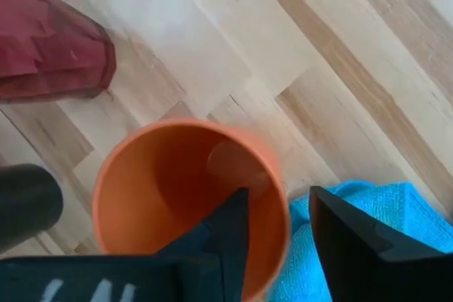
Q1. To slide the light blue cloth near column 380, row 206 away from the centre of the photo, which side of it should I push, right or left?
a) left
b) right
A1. a) left

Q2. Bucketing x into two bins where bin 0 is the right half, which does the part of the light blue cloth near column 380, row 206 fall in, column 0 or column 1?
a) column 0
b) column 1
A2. a) column 0

